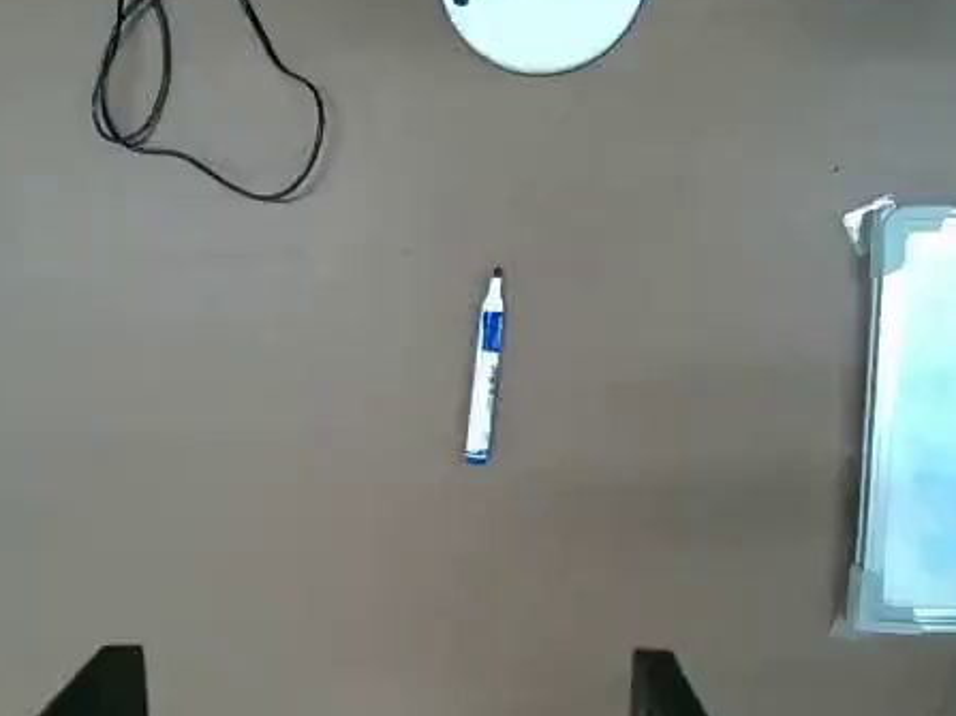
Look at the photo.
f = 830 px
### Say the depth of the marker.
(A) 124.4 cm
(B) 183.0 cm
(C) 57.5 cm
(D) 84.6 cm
C

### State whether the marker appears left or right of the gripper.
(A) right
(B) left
A

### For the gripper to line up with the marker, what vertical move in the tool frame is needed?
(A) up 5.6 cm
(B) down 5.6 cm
A

